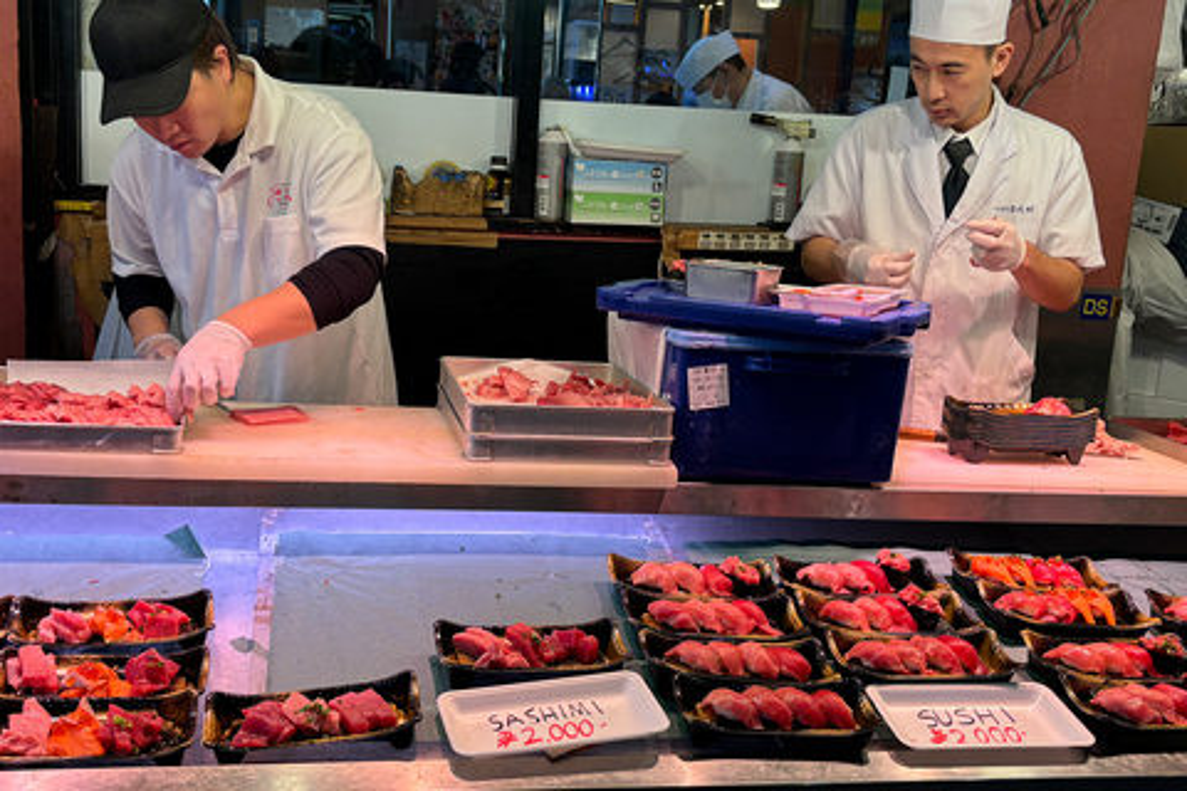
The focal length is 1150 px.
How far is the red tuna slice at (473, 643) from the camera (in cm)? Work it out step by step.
Endpoints: (451, 637), (500, 637)
True span ≈ 9.1 cm
Span in the image = 500 − 451 = 49 px
Distance from the camera = focal length × true span ÷ span in the image = 1150 × 9.1 ÷ 49 = 213.6 cm
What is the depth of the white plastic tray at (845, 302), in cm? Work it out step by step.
Endpoints: (777, 300), (901, 300)
True span ≈ 28.1 cm
Span in the image = 901 − 777 = 124 px
Distance from the camera = focal length × true span ÷ span in the image = 1150 × 28.1 ÷ 124 = 260.6 cm
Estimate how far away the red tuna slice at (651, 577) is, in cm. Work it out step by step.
Endpoints: (630, 576), (678, 588)
True span ≈ 10.8 cm
Span in the image = √((678 − 630)² + (588 − 576)²) = 49 px
Distance from the camera = focal length × true span ÷ span in the image = 1150 × 10.8 ÷ 49 = 253.5 cm
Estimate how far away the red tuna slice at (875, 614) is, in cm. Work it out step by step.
Endpoints: (862, 596), (889, 631)
True span ≈ 9.2 cm
Span in the image = √((889 − 862)² + (631 − 596)²) = 44 px
Distance from the camera = focal length × true span ÷ span in the image = 1150 × 9.2 ÷ 44 = 240.5 cm
